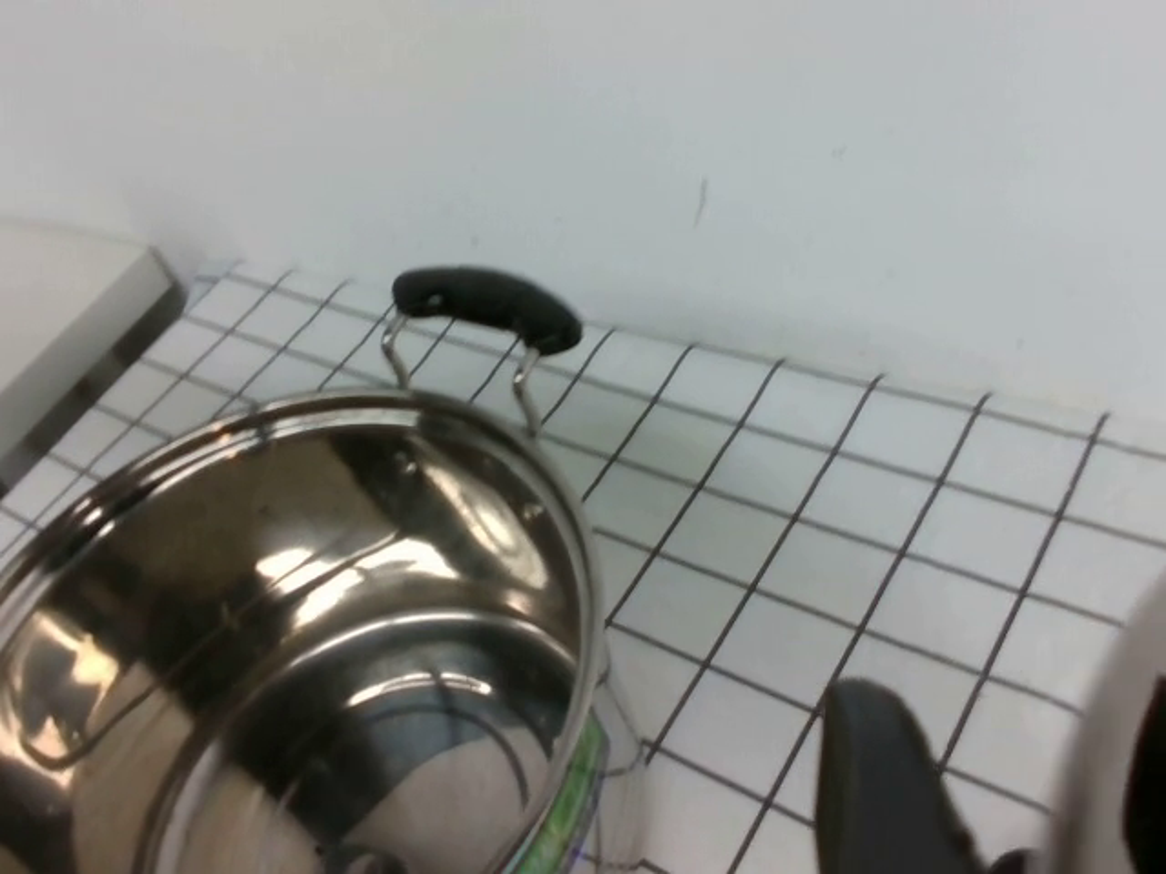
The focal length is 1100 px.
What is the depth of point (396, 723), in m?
0.445
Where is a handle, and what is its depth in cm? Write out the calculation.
Location: (480, 295)
Opposite edges: (398, 278), (582, 330)
Size in the image = sqrt((582 - 398)^2 + (330 - 278)^2) = 191 px
Real size ≈ 6.7 cm
Depth = focal length * real size / size in the image = 1100 * 6.7 / 191 = 38.6 cm
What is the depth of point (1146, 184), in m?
0.363
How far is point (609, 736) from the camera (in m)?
0.345
